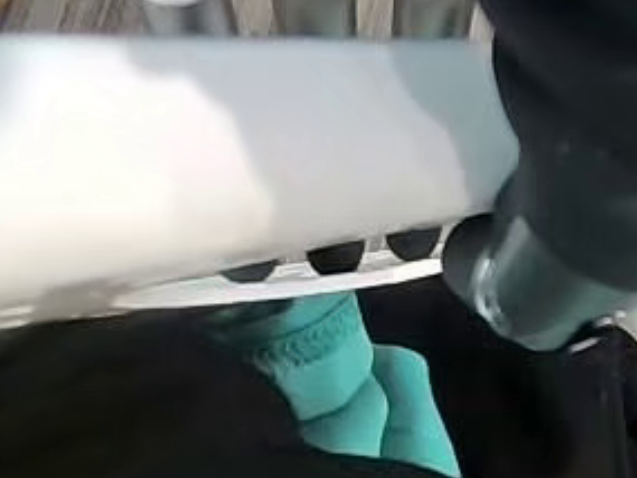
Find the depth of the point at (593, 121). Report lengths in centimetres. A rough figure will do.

6 cm.

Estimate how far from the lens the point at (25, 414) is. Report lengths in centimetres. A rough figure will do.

11 cm.

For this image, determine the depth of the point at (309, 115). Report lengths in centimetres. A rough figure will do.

8 cm.

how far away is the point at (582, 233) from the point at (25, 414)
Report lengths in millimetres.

85 mm.

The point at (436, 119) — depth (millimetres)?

91 mm.

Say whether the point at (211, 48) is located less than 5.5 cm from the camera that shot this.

No.

